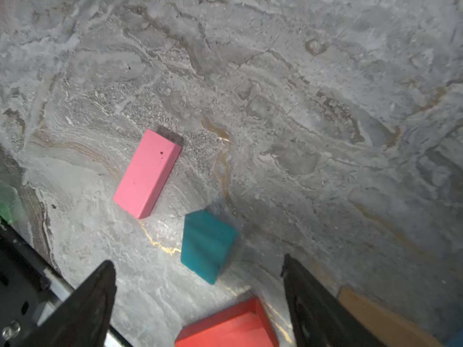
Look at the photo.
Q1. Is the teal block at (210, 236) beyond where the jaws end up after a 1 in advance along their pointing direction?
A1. Yep

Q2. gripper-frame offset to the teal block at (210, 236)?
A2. Right 0.2 in, down 1.0 in and forward 1.7 in

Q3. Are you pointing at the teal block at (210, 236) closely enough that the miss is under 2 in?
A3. Yep

